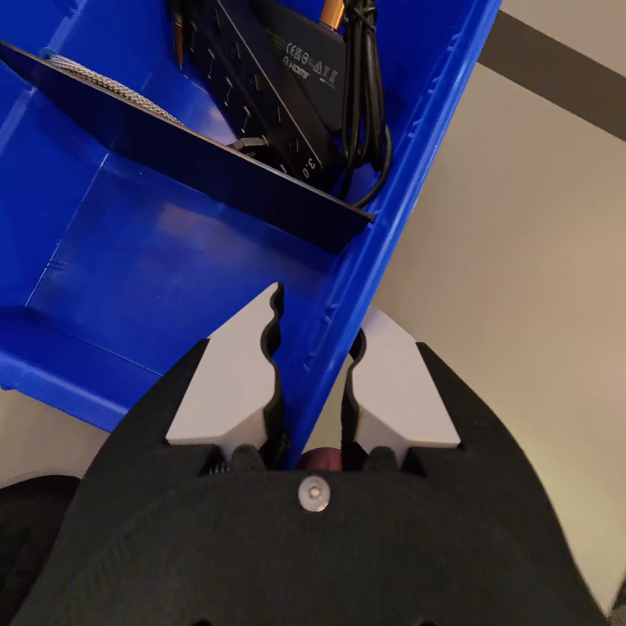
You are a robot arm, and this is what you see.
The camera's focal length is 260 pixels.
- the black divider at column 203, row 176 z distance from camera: 0.157 meters.
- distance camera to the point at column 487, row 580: 0.040 meters.
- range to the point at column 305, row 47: 0.161 meters.
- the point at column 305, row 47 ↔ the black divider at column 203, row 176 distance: 0.102 meters.
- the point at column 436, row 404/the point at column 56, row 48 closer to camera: The point at column 436, row 404.
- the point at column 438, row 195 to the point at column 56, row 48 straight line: 0.244 meters.
